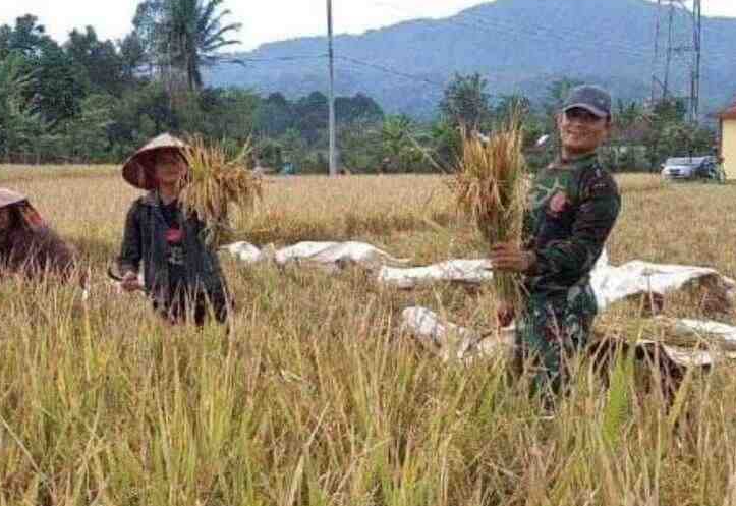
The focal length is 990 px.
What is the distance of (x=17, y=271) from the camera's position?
3765mm

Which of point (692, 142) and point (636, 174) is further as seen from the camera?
point (692, 142)

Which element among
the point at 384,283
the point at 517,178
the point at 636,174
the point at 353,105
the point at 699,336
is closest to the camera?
the point at 699,336

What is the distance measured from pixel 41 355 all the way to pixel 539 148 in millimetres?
1610

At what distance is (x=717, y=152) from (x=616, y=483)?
3281 cm

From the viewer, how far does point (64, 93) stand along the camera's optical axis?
29421 mm

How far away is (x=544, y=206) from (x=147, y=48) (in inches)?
1371

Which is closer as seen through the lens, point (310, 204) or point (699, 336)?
point (699, 336)

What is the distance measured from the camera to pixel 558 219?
2.79 m

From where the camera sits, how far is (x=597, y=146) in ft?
9.18

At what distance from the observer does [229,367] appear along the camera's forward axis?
196 cm

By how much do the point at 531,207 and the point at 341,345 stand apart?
0.79 meters

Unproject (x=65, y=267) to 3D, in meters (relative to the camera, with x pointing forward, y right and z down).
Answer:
(3.96, -1.22, 0.06)

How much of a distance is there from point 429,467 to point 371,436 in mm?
130

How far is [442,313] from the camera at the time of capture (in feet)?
6.69

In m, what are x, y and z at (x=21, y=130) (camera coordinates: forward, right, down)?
(26.33, -9.27, -3.27)

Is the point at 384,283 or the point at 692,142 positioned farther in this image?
the point at 692,142

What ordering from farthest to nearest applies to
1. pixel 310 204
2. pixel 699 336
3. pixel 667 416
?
pixel 310 204, pixel 699 336, pixel 667 416

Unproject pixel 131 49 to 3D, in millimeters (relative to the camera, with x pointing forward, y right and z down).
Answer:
(35729, -8530, -7349)

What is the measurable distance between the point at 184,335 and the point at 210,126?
1100 inches

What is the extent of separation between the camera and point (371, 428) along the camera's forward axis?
1555 millimetres

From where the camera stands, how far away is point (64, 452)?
1.71 metres

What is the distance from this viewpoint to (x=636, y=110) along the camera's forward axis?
113 feet
